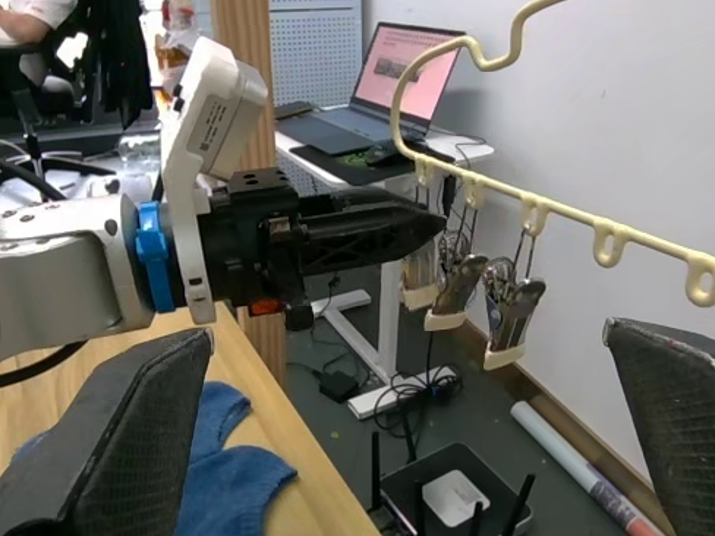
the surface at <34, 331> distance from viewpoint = 21.5 centimeters
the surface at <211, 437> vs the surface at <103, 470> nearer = The surface at <103, 470>
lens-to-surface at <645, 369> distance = 9.2 centimeters
